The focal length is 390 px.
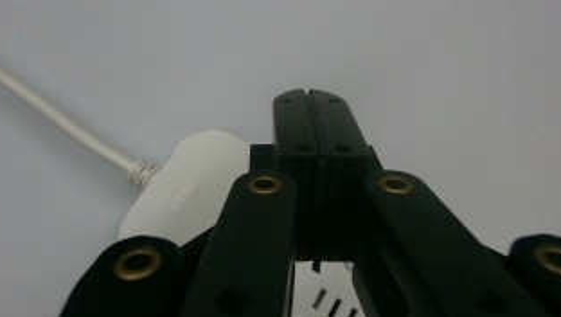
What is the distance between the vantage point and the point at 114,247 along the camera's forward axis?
2.53 inches

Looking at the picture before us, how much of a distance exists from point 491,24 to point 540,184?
4.12 inches

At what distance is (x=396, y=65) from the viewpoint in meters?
0.224

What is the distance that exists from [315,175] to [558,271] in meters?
0.045

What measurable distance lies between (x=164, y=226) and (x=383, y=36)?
0.547 ft

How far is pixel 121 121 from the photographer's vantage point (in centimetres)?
21.2

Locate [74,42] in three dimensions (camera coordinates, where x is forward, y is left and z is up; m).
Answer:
(0.234, 0.126, 0.071)

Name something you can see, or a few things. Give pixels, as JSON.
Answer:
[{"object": "cord", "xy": [18, 89]}]

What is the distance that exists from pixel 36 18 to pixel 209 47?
115mm

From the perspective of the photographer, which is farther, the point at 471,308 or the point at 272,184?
the point at 272,184

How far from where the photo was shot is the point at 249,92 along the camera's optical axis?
218mm

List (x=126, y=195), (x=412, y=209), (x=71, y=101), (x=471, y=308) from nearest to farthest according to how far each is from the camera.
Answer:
(x=471, y=308)
(x=412, y=209)
(x=126, y=195)
(x=71, y=101)

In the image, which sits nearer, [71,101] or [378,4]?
[71,101]

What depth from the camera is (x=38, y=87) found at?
221mm

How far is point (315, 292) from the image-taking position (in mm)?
146

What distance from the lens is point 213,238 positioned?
0.063 m

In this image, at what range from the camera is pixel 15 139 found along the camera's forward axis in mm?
206

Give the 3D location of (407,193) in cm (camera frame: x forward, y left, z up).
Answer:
(7.6, -2.4, -0.7)
